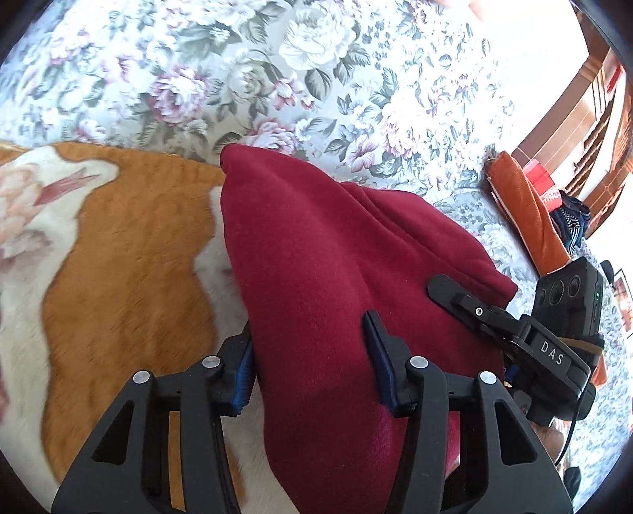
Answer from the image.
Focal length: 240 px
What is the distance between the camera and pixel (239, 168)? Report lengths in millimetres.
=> 155 millimetres
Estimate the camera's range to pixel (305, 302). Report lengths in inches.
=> 4.2 inches
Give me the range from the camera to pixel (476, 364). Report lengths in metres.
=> 0.121 metres
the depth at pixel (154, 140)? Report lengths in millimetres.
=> 253 millimetres
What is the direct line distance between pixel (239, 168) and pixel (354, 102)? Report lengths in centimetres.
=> 28.0 centimetres
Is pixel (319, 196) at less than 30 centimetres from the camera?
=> yes
